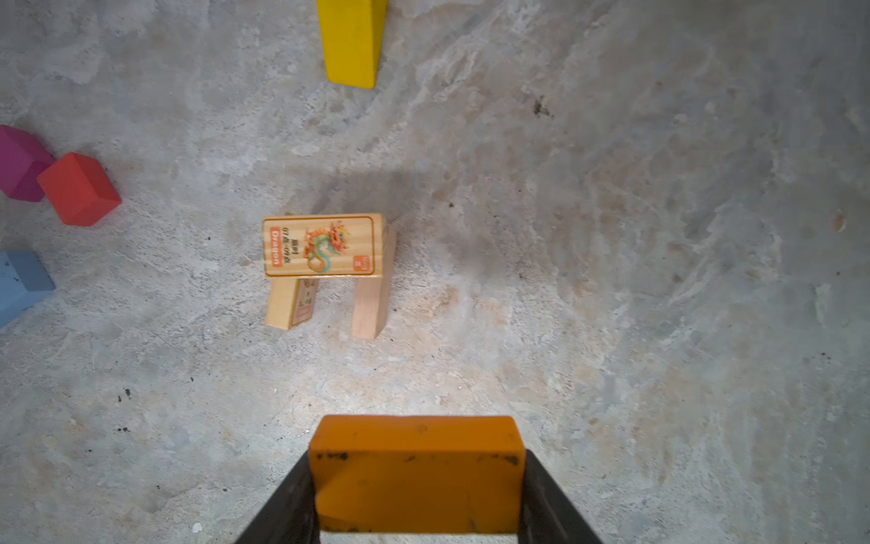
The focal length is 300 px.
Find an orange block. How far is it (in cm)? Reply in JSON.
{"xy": [421, 473], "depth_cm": 7.7}
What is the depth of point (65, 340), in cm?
21.5
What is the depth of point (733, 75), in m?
0.166
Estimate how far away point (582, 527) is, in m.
0.063
